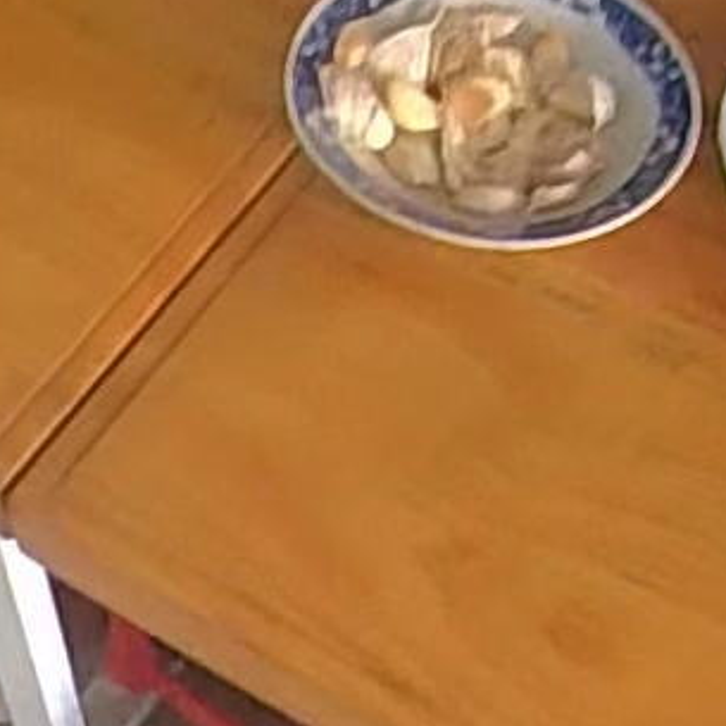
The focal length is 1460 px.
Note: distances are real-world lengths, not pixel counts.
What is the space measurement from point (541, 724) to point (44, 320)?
0.250 meters

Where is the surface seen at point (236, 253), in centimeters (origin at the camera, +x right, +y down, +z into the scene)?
(-5.4, -4.6, 62.0)

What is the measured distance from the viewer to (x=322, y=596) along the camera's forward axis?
0.530m

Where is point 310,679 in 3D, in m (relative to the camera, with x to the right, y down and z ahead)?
(-0.019, 0.114, 0.519)

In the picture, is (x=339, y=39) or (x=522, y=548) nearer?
(x=522, y=548)

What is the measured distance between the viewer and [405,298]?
2.004 feet

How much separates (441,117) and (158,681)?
0.681 m

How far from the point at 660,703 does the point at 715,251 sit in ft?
0.688

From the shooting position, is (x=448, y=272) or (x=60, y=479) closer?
(x=60, y=479)

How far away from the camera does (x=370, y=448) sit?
0.568 metres

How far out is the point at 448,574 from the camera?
1.774 feet

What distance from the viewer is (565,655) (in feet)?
1.723

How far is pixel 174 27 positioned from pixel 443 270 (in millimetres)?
185

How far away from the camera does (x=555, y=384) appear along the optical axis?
23.32 inches

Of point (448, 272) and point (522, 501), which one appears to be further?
point (448, 272)

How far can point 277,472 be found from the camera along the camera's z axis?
55.9cm

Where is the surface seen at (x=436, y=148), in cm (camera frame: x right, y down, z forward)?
(3.1, -9.0, 62.4)

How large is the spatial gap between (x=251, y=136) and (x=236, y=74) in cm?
4.0

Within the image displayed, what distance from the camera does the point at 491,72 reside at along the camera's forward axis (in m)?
0.637

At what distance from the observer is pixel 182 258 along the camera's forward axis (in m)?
0.612

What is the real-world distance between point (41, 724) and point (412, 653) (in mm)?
674
